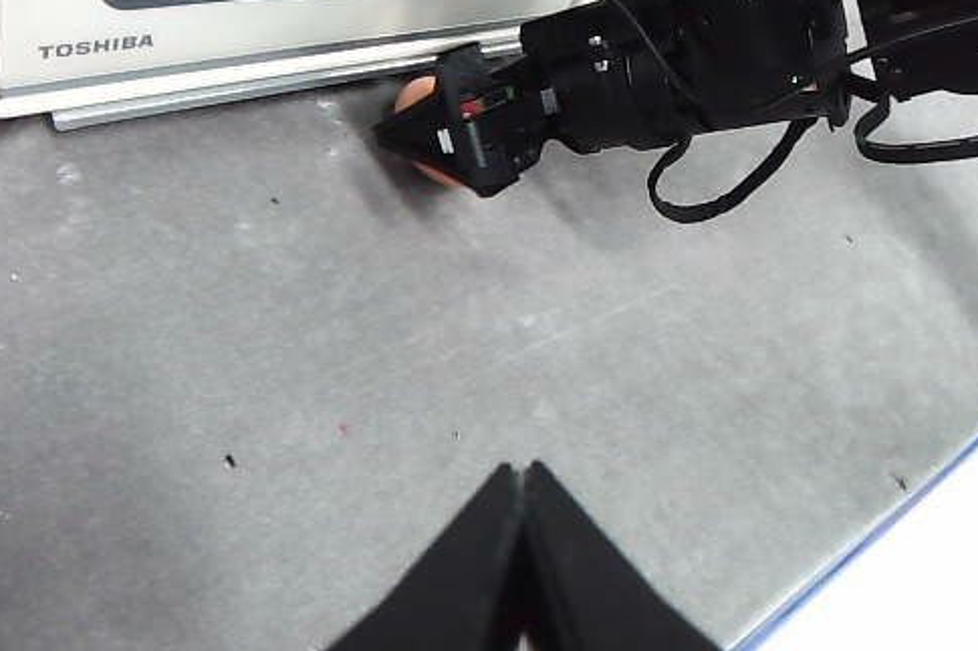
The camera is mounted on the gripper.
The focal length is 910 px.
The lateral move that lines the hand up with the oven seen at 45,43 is 168 mm to the left.
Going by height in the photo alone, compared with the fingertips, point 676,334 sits higher.
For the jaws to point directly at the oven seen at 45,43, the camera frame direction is up.
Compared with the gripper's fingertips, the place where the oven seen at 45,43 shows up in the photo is higher.
